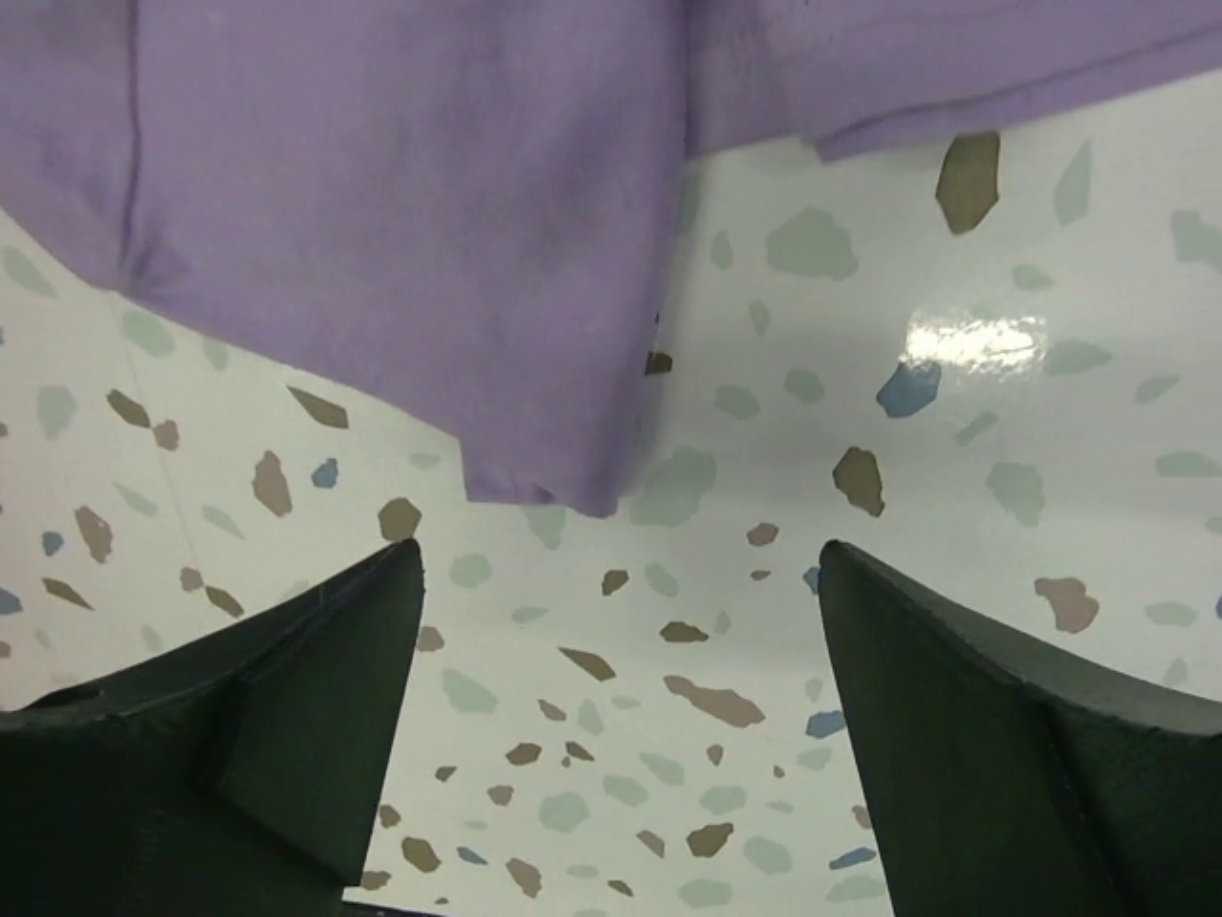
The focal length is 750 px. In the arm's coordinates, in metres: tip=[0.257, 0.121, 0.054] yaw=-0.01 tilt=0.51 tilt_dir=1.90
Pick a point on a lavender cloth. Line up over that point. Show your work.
Lavender cloth: at (409, 199)
Spot straight below the gripper: (656, 468)
Gap right in the picture ≈ -0.058 m
Gap up in the picture ≈ 0.065 m
Picture right, in the arm's axes = (cos(yaw), sin(yaw)) = (cos(-0.01), sin(-0.01)) = (1.000, -0.010)
Picture up, in the arm's axes = (-sin(yaw), cos(yaw)) = (0.010, 1.000)
Move = gap right × picture right + gap up × picture up = -0.058 × (1.000, -0.010) + 0.065 × (0.010, 1.000) = (-0.057, 0.066) m
Target = tip + move = (0.257, 0.121) + (-0.057, 0.066) = (0.200, 0.187) m
Length of the move = √((-0.057)² + 0.066²) = 0.087 m
Lined up before the move (within 0.02 m)? 0.087 ≥ 0.02, so no
